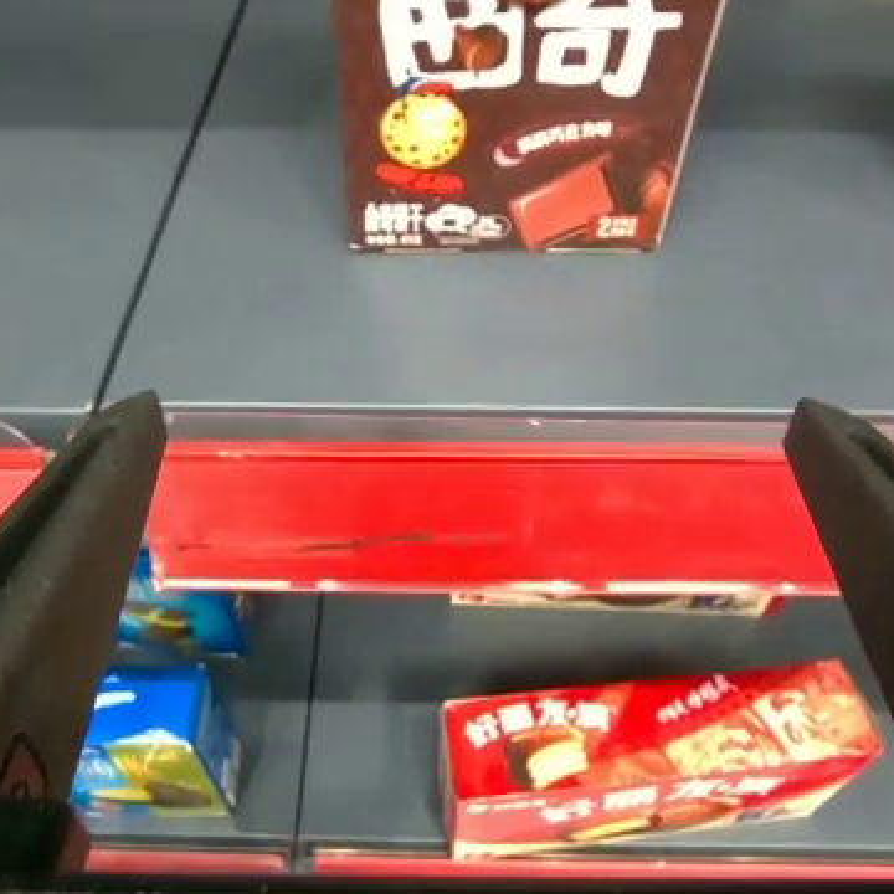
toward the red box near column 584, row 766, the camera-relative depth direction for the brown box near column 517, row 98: farther
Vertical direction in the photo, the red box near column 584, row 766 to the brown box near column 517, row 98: up.
